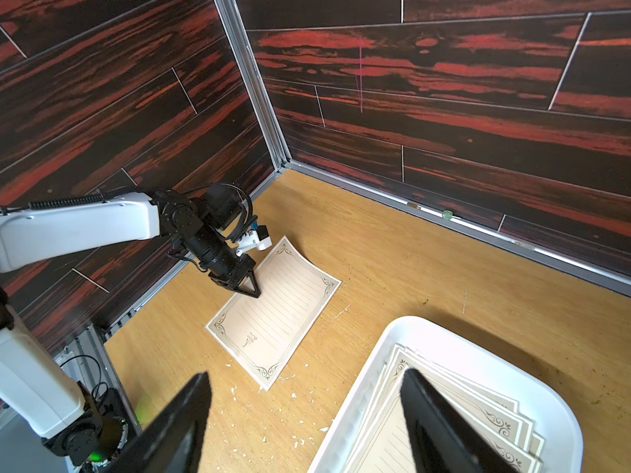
When pixel (311, 381) and the storage box at (507, 368) are compared by distance to the camera, the closer is the storage box at (507, 368).
Pixel (248, 353) lies at a distance from the storage box at (507, 368) of about 44 cm.
Going straight from pixel (311, 381) to pixel (373, 244) covers 31 cm.
In the depth comparison of pixel (269, 193) and pixel (517, 353), the closer one is pixel (517, 353).
The estimated depth of pixel (373, 244) from the camera is 64 cm.
The camera is separated from pixel (494, 227) by 59 cm.
In the comparison between pixel (370, 236) and pixel (248, 353), the closer to the camera is pixel (248, 353).
Measured in 3D, the distance from pixel (517, 353) to pixel (269, 193) is 69 cm.
